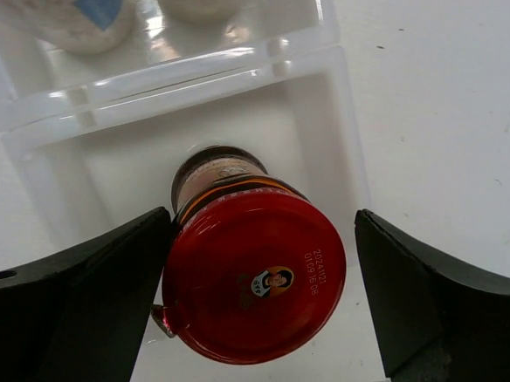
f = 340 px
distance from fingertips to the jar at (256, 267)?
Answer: It's 38 mm.
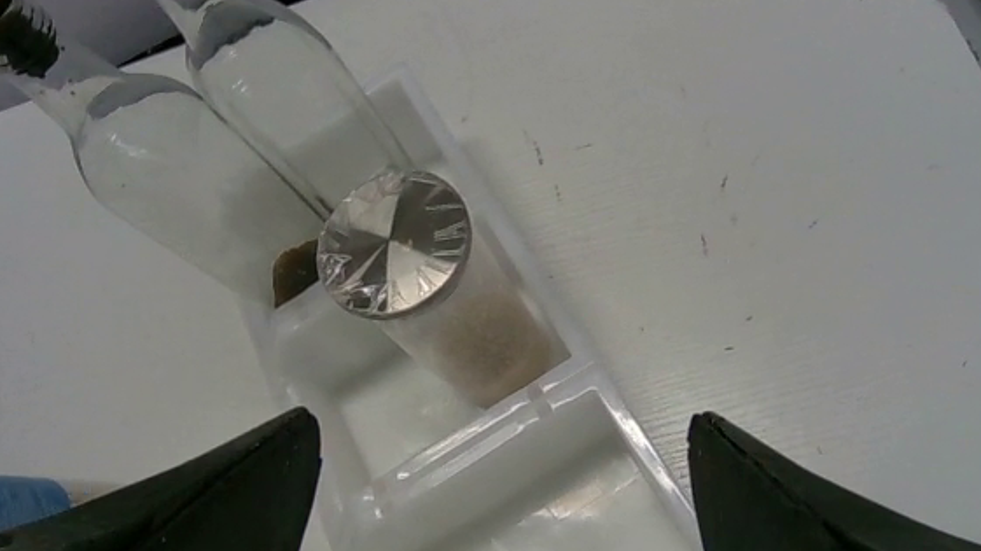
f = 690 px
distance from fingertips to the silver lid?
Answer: It's 157 mm.
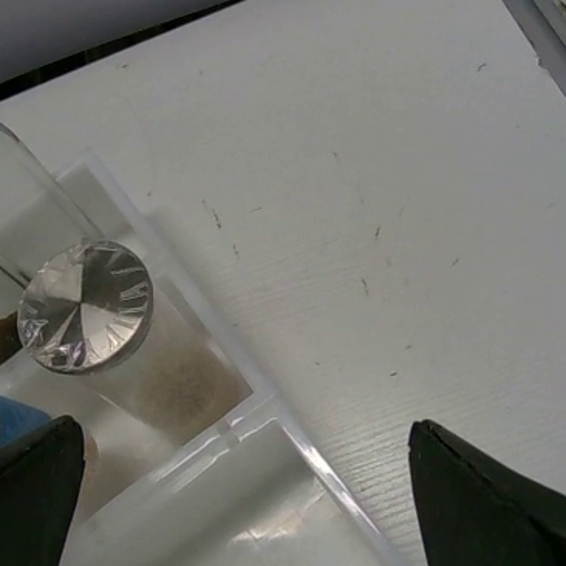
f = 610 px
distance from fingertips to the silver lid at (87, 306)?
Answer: It's 162 mm.
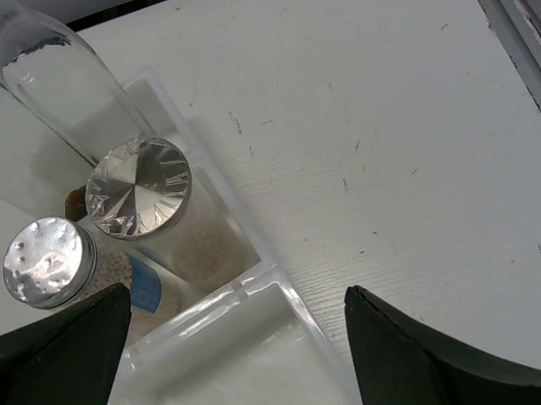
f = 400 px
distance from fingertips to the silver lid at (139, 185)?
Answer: It's 123 mm.
